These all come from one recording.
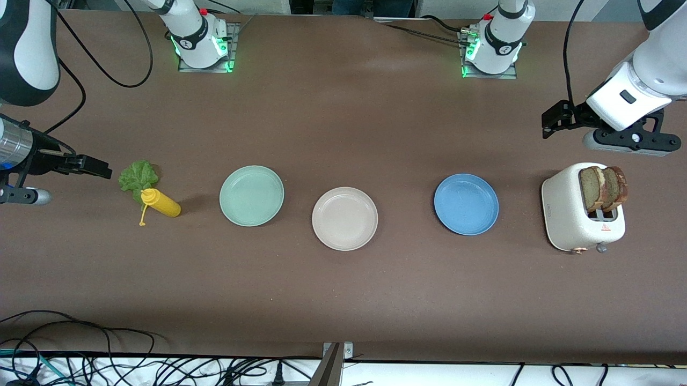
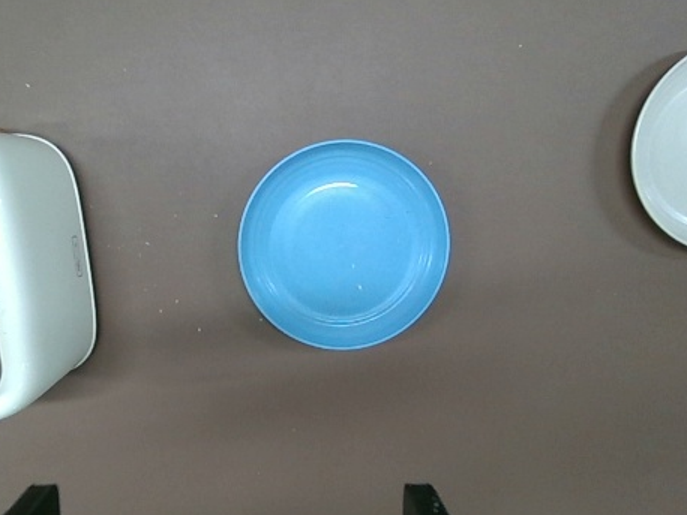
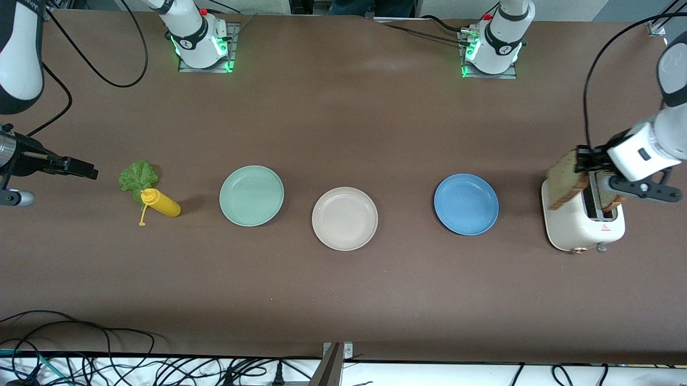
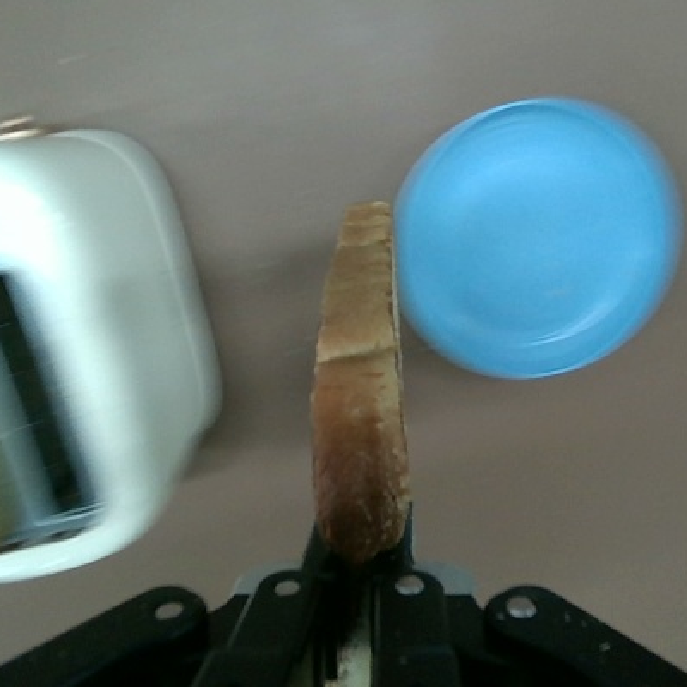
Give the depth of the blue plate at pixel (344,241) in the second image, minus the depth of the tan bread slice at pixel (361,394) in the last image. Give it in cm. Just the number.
43.7
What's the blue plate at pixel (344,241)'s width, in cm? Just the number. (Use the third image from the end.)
20.1
